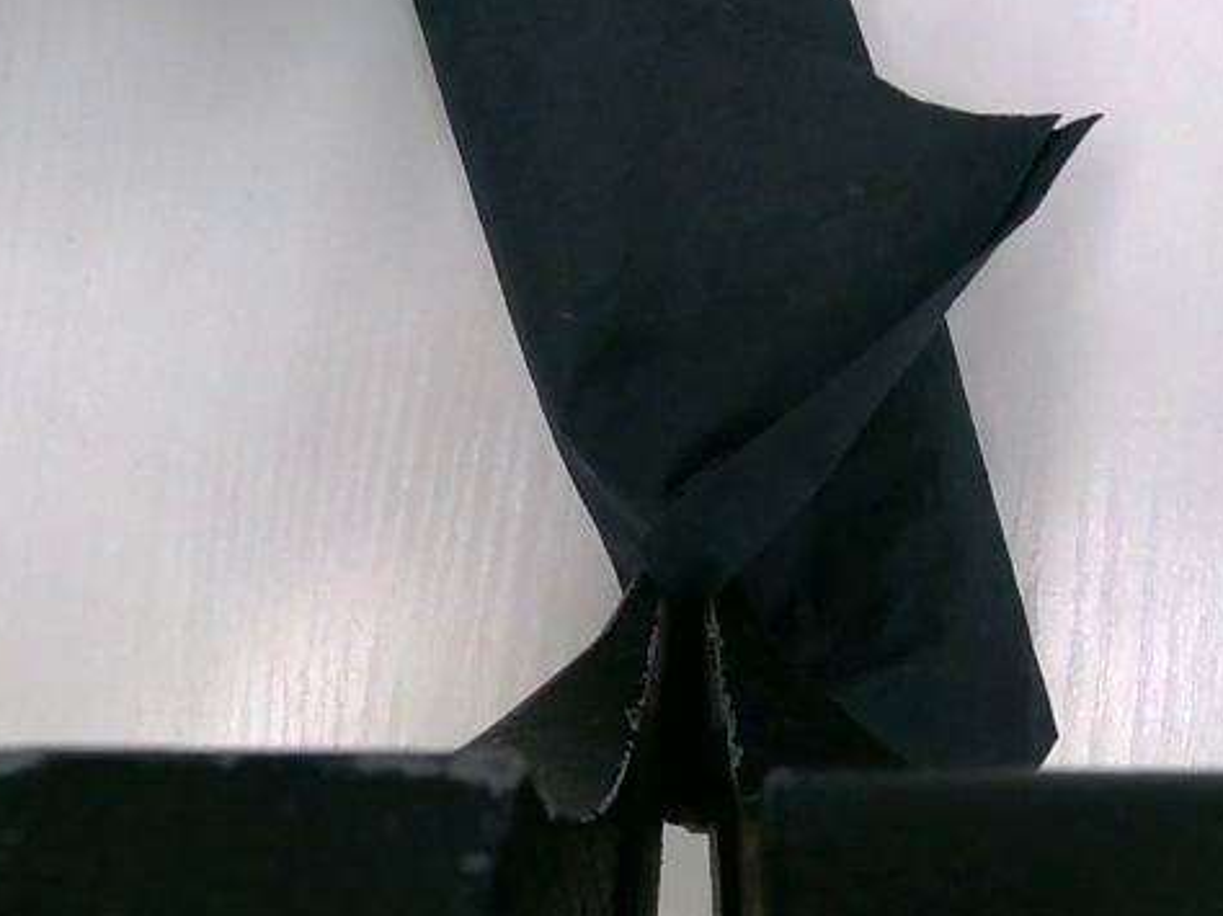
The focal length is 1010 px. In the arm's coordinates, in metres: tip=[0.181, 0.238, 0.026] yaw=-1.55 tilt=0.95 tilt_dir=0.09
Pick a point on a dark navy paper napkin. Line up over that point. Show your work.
Dark navy paper napkin: pixel (728, 269)
Spot straight below the gripper: (686, 595)
Offset right in the image ≈ 0.005 m
Offset up in the image ≈ 0.051 m
Image right, in the arm's axes = (cos(yaw), sin(yaw)) = (cos(-1.55), sin(-1.55)) = (0.021, -1.000)
Image up, in the arm's axes = (-sin(yaw), cos(yaw)) = (1.000, 0.021)
Move = offset right × image right + offset up × image up = 0.005 × (0.021, -1.000) + 0.051 × (1.000, 0.021) = (0.051, -0.004) m
New position = tip + move = (0.181, 0.238) + (0.051, -0.004) = (0.232, 0.234) m
Length of the move = √(0.051² + (-0.004)²) = 0.051 m
Lined up before the move (within 0.02 m)? 0.051 ≥ 0.02, so no
